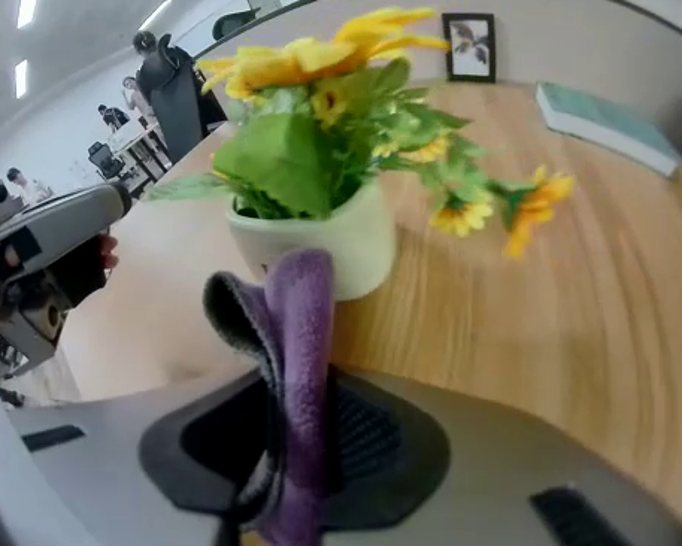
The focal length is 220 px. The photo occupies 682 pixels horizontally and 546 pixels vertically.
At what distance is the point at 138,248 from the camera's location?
27.1cm

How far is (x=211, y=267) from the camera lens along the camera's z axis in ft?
0.71

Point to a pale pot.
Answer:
[341,248]

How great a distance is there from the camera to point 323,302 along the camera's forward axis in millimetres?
98

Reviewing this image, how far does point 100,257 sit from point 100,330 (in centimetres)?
18.7

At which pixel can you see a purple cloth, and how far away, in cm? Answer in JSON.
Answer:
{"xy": [300, 352], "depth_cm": 8.7}

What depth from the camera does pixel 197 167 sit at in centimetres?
39.5

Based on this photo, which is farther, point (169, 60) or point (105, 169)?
point (105, 169)

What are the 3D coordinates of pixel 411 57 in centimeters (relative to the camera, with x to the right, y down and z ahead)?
(18.6, -48.1, 38.4)

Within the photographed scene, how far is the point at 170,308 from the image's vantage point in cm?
19.8

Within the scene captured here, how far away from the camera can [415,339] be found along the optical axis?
15.1 centimetres

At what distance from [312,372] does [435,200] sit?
198mm

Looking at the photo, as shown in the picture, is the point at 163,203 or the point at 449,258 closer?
the point at 449,258

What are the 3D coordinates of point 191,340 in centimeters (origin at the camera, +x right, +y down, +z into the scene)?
(-13.4, 6.6, 17.5)

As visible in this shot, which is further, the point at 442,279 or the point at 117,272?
the point at 117,272

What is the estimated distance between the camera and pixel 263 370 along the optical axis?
0.09 metres

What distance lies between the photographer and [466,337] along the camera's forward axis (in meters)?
0.14

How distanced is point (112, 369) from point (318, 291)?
0.887 ft

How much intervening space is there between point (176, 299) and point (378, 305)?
8.16 inches
